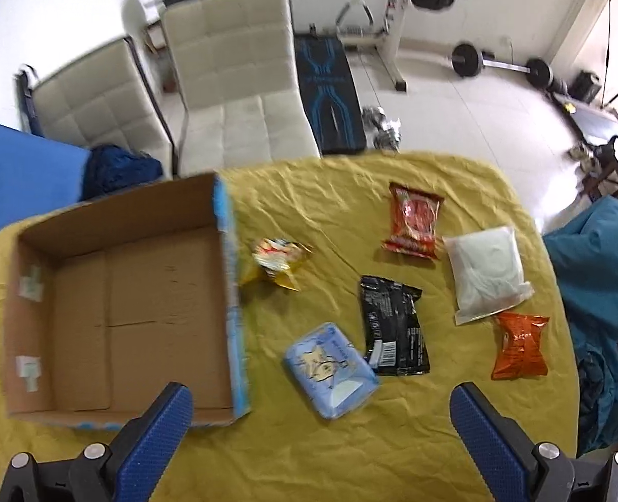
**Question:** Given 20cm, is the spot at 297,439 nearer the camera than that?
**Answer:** no

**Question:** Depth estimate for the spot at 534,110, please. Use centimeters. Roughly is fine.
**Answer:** 173cm

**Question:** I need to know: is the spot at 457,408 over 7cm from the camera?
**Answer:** yes

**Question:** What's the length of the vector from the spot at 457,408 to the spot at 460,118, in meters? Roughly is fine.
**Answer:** 1.92m

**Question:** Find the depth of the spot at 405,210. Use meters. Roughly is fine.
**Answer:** 0.41m

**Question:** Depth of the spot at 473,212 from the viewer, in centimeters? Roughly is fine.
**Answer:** 42cm

